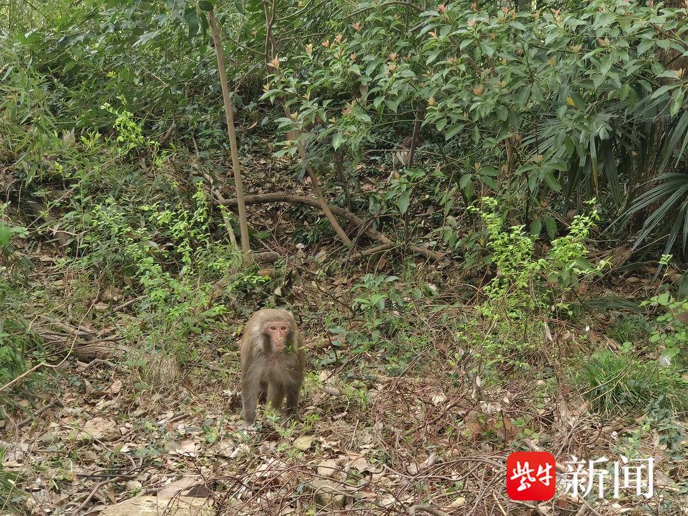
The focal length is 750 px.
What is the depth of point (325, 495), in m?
4.316
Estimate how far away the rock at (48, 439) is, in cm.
539.5
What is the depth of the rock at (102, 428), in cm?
562.1
